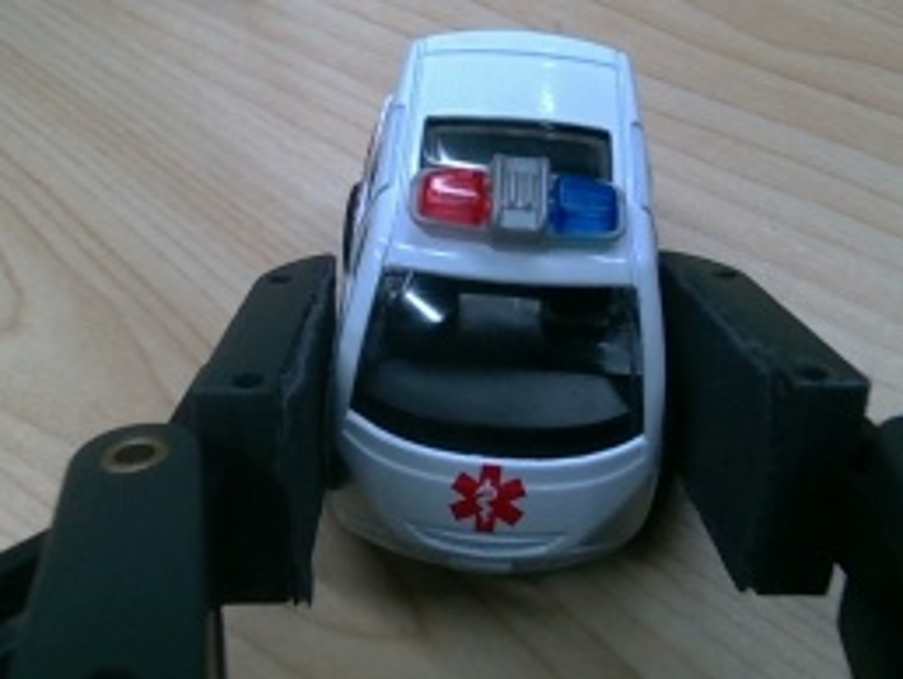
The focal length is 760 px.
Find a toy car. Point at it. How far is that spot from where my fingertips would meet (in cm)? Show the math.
Where the fingertips would meet: pixel (492, 302), depth ≈ 11.2 cm
Toy car: pixel (498, 379), depth ≈ 7.8 cm
Ahead = object depth − fingertip depth = 7.8 − 11.2 = -3.4 cm
Right of the fingertips ≈ -0.2 cm
Down from the fingertips ≈ 0.6 cm
Straight-line distance = √(ahead² + right² + down²) = √((-3.4)² + (-0.2)² + 0.6²) = 3.5 cm
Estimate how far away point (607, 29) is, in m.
0.150
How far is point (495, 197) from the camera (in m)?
0.080
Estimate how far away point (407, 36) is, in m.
0.151
